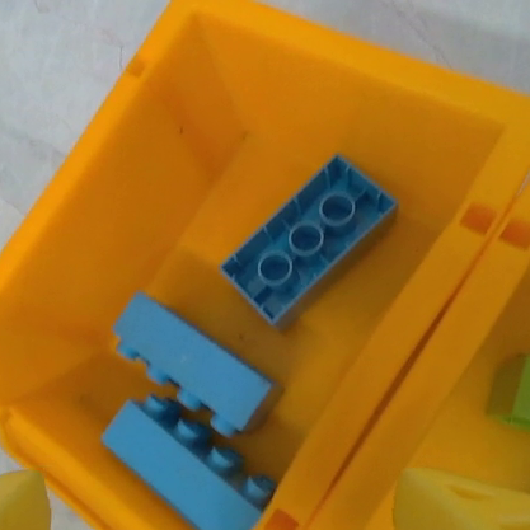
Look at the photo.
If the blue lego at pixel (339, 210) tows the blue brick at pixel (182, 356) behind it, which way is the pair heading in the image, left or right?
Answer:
right
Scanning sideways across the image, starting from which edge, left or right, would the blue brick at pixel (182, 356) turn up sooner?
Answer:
left
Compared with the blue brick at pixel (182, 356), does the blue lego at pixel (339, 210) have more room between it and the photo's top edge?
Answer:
no
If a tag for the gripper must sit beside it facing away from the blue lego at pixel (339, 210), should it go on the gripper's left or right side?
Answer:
left
